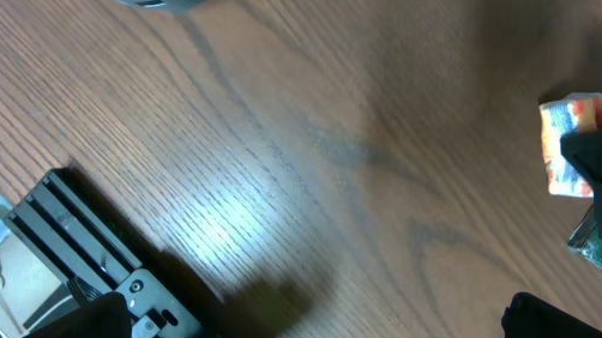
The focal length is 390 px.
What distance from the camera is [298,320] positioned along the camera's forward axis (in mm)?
324

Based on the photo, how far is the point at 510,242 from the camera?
12.06 inches

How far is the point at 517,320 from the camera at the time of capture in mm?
88

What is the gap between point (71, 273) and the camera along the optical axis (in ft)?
1.046

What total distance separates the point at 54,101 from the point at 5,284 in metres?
0.167

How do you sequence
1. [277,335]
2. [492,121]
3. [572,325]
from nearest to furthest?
[572,325]
[492,121]
[277,335]

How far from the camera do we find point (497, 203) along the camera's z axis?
306mm

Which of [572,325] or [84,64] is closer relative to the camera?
[572,325]

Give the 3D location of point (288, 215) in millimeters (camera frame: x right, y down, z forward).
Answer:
(-10, 38, 321)

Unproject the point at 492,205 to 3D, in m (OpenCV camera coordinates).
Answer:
(0.154, 0.029, 0.306)

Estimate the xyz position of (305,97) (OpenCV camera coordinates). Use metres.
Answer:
(0.004, -0.057, 0.316)

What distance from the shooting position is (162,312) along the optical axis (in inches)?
11.87

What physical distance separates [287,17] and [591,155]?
0.769 feet

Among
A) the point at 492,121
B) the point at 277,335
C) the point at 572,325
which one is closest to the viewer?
the point at 572,325

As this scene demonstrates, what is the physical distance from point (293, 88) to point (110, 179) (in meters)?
0.172

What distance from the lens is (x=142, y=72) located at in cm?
32.6

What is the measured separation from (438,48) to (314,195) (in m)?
0.153

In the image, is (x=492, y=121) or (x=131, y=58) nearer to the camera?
(x=492, y=121)

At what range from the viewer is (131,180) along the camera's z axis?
1.086ft

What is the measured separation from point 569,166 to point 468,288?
0.397 feet

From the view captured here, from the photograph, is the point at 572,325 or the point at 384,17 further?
the point at 384,17

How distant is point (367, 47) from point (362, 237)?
15.3cm

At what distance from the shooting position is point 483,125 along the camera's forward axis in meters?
0.304
